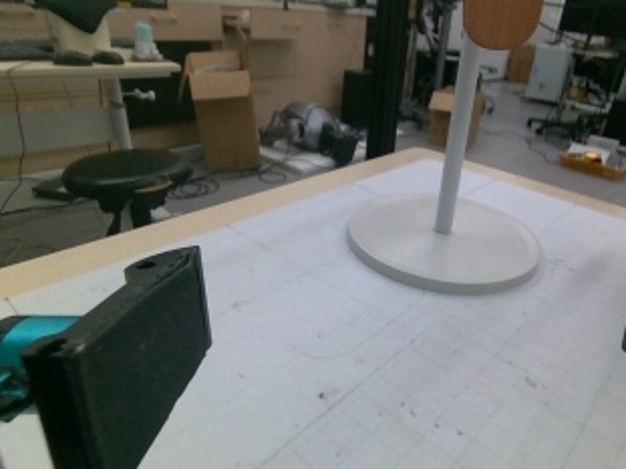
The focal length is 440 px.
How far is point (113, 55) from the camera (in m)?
1.388
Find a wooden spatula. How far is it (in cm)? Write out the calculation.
Pixel: (500, 21)
Opposite edges: (463, 25), (536, 25)
Size in pixels = 536 − 463 = 73 px
Actual size ≈ 6.1 cm
Depth = focal length × actual size / size in pixels = 440 × 6.1 / 73 = 36.8 cm
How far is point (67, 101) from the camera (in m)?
1.840
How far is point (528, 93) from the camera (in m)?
4.461
